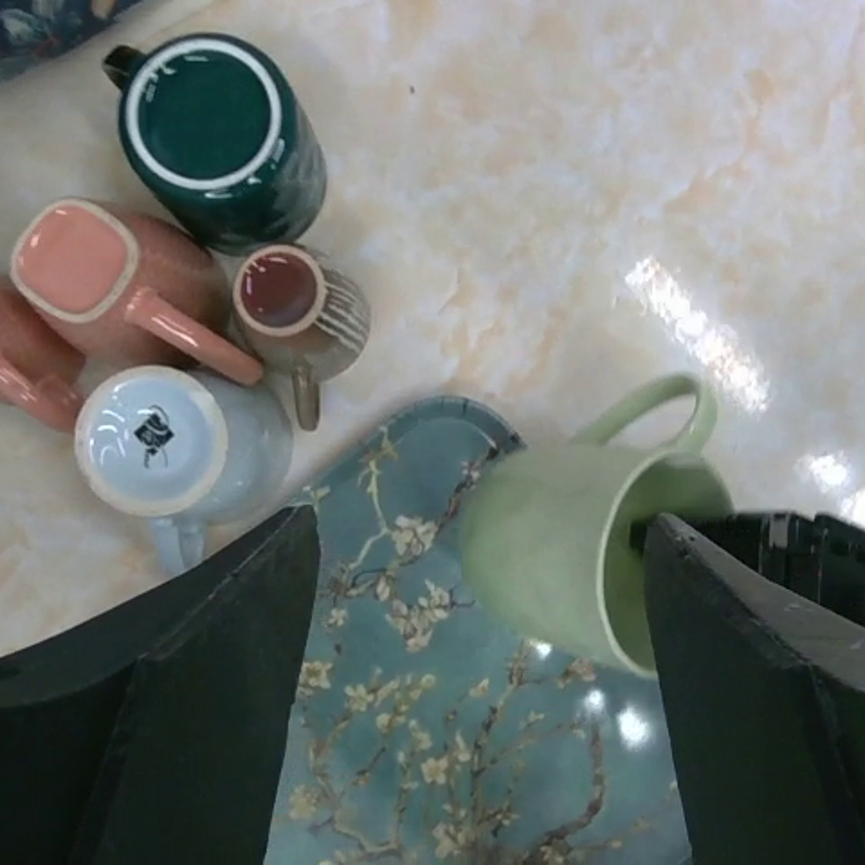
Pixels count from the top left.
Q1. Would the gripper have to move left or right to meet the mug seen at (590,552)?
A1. Right.

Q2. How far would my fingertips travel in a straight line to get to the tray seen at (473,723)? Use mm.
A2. 311 millimetres.

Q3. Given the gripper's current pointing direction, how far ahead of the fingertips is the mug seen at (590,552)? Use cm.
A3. 6.3 centimetres.

